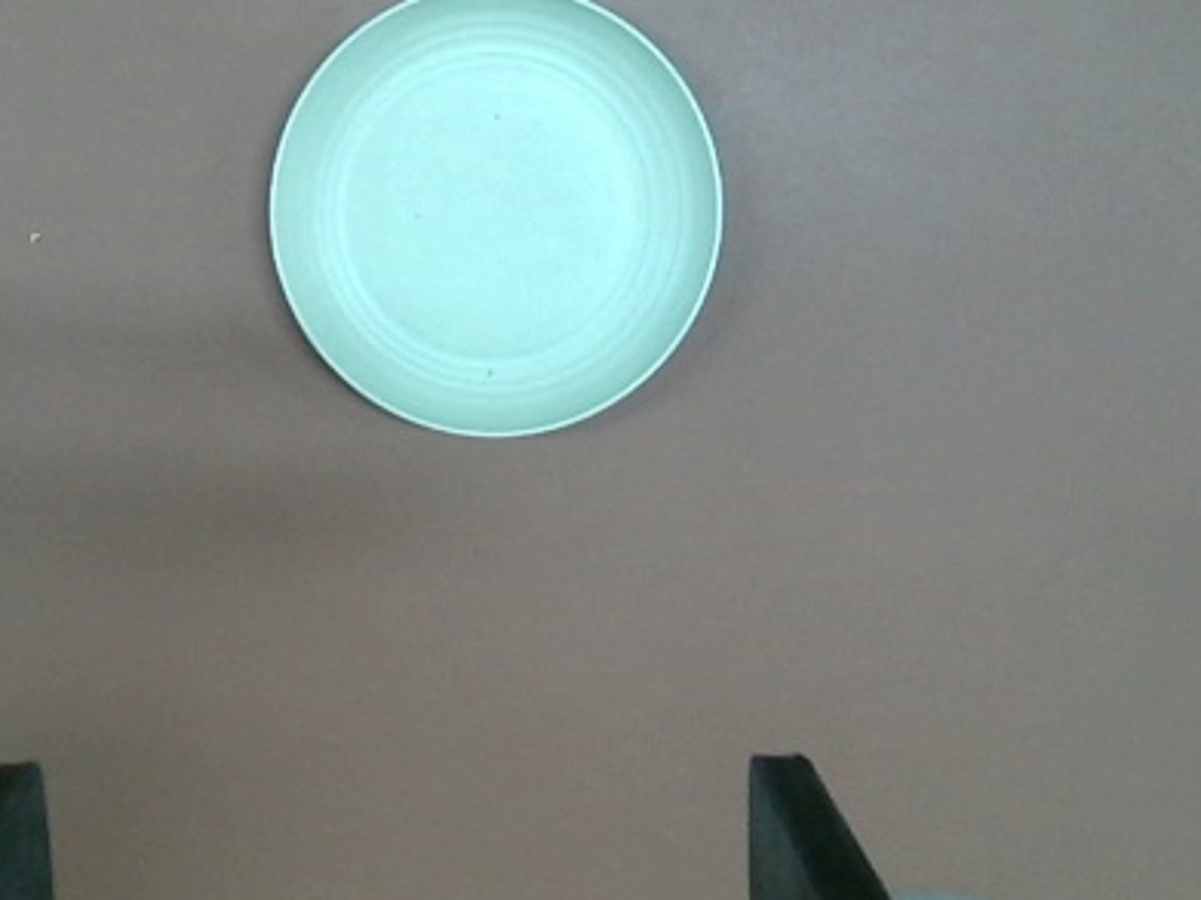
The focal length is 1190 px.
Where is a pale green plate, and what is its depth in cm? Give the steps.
Pixel: (492, 176)
Edges: (271, 208), (720, 208)
Size in pixels = 720 − 271 = 449 px
Physical size ≈ 22.6 cm
Depth = focal length × physical size ÷ size in pixels = 1190 × 22.6 ÷ 449 = 59.9 cm
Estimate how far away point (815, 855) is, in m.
0.122
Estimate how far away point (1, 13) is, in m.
0.599
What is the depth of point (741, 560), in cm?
64.2
